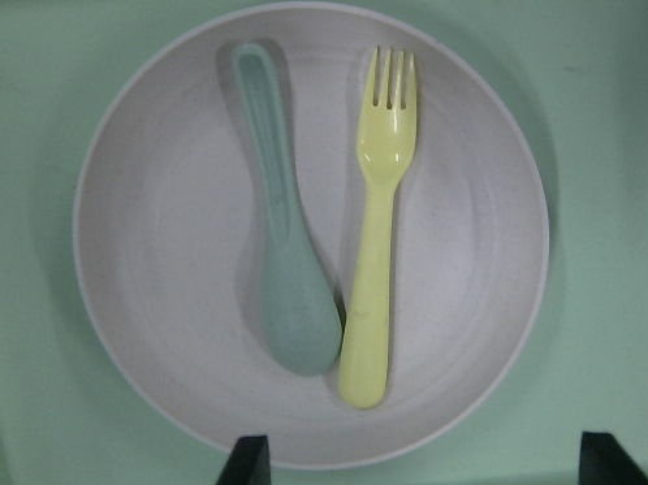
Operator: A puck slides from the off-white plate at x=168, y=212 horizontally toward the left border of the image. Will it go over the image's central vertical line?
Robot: No
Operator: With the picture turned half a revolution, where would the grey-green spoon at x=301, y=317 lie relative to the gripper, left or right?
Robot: Right
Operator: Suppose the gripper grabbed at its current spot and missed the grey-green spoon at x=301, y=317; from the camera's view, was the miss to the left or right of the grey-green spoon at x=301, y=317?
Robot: Right
